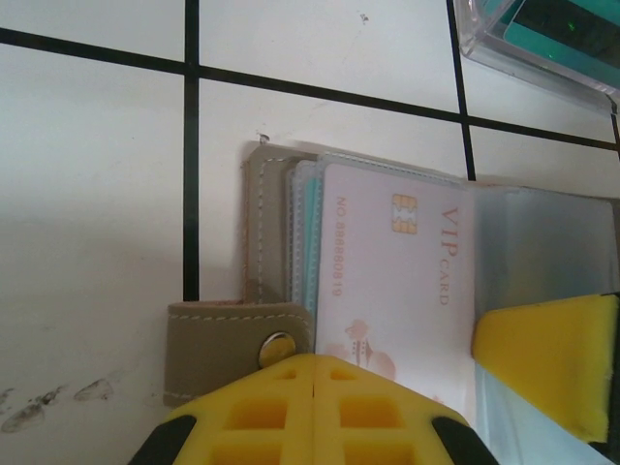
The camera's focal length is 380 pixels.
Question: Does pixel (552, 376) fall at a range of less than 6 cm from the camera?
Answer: no

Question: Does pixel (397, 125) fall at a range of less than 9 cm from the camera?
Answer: no

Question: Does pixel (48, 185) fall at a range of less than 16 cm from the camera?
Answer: yes

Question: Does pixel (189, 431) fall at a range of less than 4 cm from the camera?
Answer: no

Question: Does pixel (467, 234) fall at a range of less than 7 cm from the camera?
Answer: no

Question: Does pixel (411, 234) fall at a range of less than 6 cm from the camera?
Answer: no

